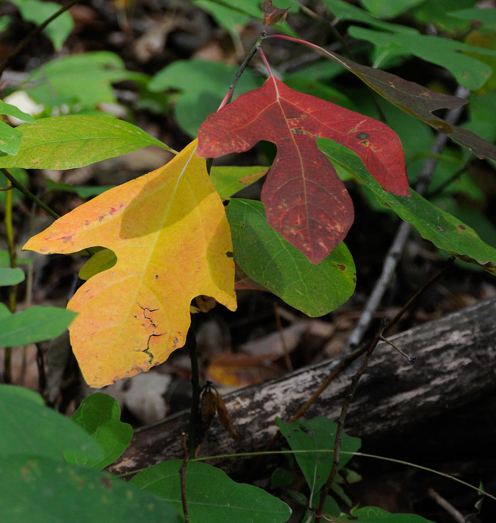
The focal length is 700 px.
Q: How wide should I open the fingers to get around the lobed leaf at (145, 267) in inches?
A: Roughly 3.8 inches.
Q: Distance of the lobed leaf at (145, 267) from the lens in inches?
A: Roughly 13.3 inches.
